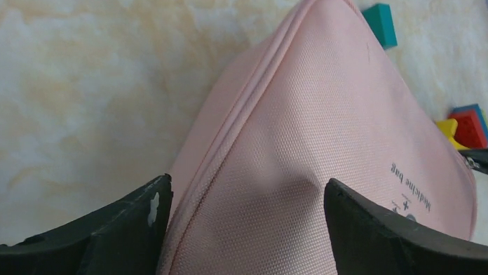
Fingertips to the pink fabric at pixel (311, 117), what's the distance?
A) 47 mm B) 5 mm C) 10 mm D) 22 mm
A)

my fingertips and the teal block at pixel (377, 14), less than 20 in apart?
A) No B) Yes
B)

